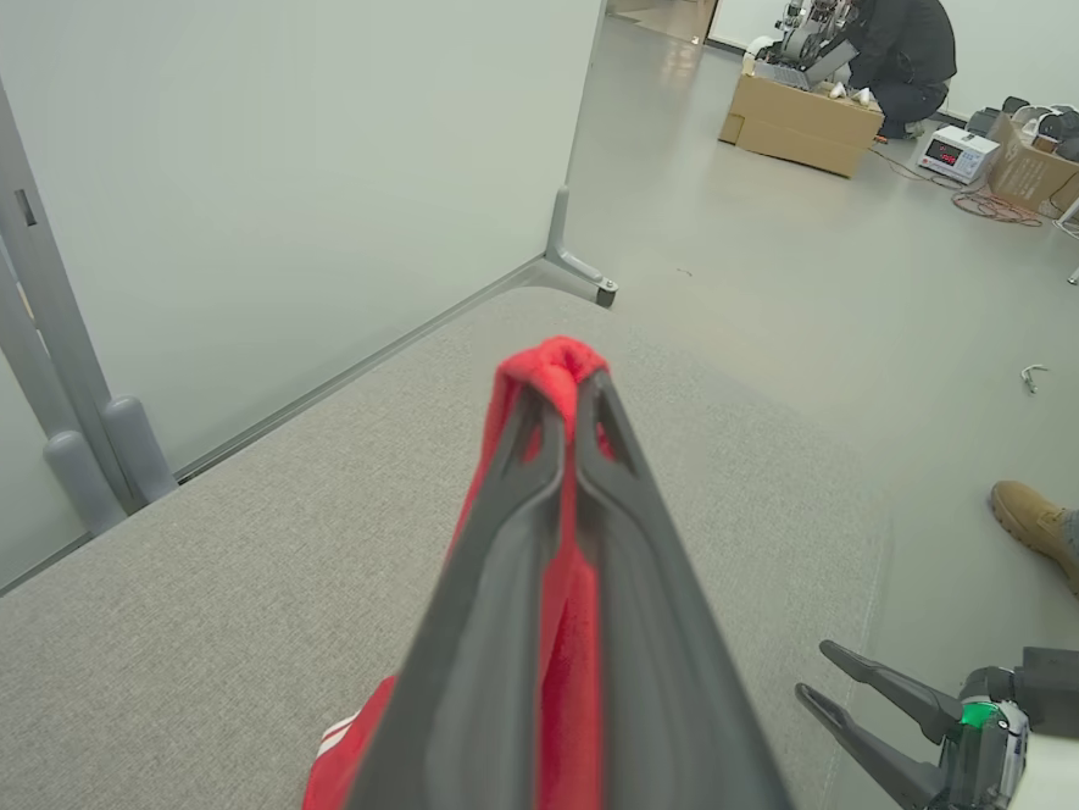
Prompt: Say how far the tan boot is from the cardboard box.
Response: 198 cm

Prompt: length the cardboard box please
Response: 60 cm

Prompt: The pale partition panel and the person: which of them is farther from the lens?
Response: the person

Prompt: What's the depth of the cardboard box in this frame?
Response: 251 cm

